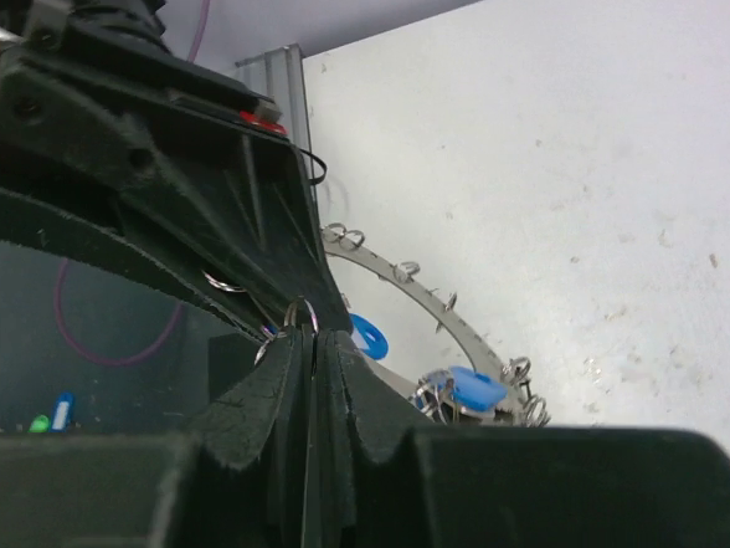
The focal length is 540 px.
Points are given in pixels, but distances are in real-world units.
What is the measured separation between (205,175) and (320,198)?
0.432m

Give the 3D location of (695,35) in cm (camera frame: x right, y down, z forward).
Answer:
(34.1, -24.7, 57.7)

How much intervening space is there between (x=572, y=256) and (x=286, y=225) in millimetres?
391

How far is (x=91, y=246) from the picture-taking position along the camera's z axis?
0.547 feet

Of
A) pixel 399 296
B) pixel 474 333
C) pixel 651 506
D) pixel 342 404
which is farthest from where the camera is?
pixel 399 296

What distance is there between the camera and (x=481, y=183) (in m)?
0.567

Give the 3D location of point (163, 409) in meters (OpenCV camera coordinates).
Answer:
(-0.211, 0.141, 0.548)

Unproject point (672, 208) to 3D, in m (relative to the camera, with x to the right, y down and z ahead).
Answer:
(0.279, -0.060, 0.509)

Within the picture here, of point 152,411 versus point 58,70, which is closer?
point 58,70

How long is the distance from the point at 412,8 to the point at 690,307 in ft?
1.560

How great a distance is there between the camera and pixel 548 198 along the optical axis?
543 millimetres

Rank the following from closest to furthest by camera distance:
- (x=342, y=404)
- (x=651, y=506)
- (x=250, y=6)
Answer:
(x=651, y=506) → (x=342, y=404) → (x=250, y=6)

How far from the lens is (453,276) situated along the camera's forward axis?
1.747 feet

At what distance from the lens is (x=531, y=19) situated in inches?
25.12

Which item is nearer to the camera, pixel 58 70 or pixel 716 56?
pixel 58 70

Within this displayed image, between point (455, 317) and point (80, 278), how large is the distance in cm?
46.1

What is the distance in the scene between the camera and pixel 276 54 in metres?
0.714

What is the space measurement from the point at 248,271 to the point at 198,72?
0.076 metres

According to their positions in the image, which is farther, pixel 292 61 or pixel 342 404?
pixel 292 61

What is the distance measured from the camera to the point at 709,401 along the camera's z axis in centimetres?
44.0

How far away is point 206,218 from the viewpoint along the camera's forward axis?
6.28 inches

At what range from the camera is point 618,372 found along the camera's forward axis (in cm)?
46.4

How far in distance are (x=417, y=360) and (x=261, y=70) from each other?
17.66 inches
